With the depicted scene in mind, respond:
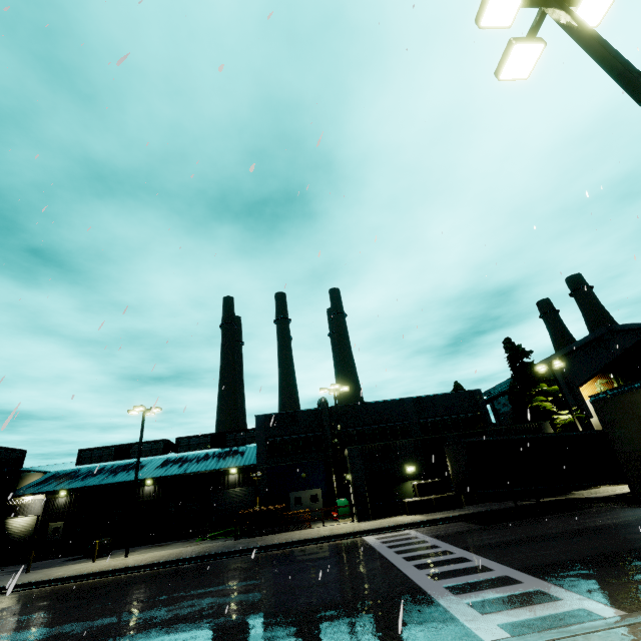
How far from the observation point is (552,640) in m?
4.98

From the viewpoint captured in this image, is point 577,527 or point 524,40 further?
point 577,527

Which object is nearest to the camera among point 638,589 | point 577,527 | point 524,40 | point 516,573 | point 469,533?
point 524,40

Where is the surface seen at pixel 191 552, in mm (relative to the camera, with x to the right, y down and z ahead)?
(-7912, 14254, 19703)

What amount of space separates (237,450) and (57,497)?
20182 millimetres

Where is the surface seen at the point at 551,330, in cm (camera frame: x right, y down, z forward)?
(4108, 169, 5703)

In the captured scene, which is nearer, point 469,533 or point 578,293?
point 469,533

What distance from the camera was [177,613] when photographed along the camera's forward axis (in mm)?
9664

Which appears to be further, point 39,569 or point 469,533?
point 39,569

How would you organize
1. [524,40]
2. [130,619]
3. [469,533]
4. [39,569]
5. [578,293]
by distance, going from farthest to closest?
[578,293] > [39,569] > [469,533] > [130,619] > [524,40]

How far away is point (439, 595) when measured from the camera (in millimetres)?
8203

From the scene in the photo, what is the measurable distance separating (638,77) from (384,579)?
43.0 ft

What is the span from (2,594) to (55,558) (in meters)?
16.4

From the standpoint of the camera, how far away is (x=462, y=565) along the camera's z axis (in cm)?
1043

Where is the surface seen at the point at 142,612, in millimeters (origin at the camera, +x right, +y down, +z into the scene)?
(-5677, 9323, 10234)

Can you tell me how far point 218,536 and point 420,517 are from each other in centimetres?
1646

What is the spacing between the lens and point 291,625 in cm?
764

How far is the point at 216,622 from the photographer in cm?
850

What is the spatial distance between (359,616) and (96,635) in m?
7.33

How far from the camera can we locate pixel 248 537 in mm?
22547

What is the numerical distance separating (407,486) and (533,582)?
17035 millimetres

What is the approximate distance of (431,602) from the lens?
7836 mm

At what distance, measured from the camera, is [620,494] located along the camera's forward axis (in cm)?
2089
